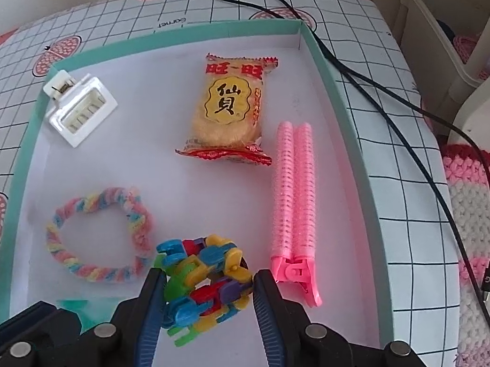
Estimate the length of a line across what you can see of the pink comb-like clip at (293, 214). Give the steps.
Real span ≈ 2.2 cm
Endpoints: (273, 215), (315, 213)
Span in the image = sqrt((315 - 273)^2 + (215 - 213)^2) = 42 px
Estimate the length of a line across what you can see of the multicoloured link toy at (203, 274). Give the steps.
Real span ≈ 4.0 cm
Endpoints: (199, 238), (211, 328)
Span in the image = sqrt((211 - 199)^2 + (328 - 238)^2) = 91 px
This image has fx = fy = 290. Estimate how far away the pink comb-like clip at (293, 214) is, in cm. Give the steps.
Depth = focal length * real span / span in the image = 290 * 2.2 / 42 = 15.2 cm
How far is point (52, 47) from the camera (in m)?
0.291
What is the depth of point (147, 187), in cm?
18.8
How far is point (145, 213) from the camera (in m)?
0.164
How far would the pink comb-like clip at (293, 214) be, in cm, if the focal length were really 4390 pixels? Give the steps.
Depth = focal length * real span / span in the image = 4390 * 2.2 / 42 = 230.0 cm
